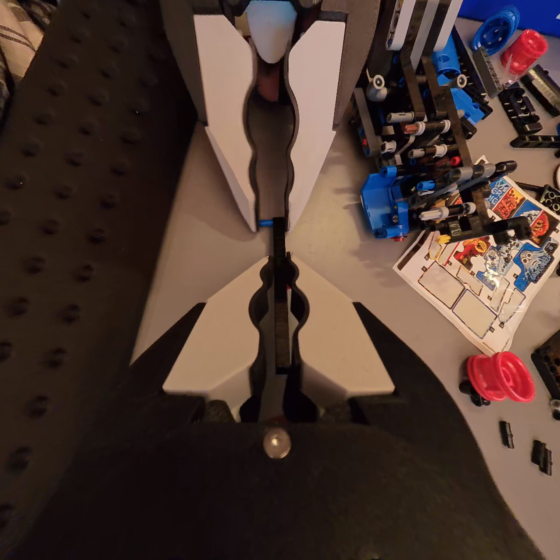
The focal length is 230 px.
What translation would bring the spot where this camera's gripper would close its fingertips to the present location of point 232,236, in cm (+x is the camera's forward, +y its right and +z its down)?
(1.2, -3.4, -1.6)

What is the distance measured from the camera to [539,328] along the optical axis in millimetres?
190

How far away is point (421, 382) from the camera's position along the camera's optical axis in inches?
2.58

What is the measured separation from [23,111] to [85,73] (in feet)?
0.14

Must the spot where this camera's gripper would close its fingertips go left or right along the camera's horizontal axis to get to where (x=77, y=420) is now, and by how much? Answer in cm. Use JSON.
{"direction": "left", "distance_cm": 9.8}

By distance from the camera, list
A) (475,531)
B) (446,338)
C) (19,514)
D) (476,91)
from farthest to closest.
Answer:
(476,91) → (446,338) → (19,514) → (475,531)

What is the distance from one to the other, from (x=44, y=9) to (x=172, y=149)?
164mm

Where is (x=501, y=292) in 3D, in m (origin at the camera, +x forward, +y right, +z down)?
(0.191, 0.180, 0.010)

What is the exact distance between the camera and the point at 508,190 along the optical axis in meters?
0.21

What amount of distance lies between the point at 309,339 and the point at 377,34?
0.21 meters

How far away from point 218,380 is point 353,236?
14.9 centimetres

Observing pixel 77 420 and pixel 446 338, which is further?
pixel 446 338

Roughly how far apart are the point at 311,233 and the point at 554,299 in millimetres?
217

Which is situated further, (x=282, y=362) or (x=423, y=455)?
(x=282, y=362)

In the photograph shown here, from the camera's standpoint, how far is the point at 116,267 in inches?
5.14

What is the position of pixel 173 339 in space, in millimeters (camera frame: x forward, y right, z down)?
(78, -35, 20)

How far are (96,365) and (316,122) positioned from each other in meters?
0.17

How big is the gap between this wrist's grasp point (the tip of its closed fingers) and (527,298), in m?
0.21

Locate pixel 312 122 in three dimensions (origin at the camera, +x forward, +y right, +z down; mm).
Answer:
(123, 17, -82)

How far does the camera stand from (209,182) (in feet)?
0.56

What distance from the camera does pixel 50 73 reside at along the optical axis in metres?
0.14

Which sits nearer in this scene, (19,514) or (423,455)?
(423,455)

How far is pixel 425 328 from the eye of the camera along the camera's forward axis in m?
0.17

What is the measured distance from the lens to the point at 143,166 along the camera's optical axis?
0.474 feet

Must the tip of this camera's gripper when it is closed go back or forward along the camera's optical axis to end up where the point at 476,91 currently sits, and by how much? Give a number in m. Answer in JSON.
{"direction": "forward", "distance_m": 0.073}

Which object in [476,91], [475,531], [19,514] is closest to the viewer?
[475,531]

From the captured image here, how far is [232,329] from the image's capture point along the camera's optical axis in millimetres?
82
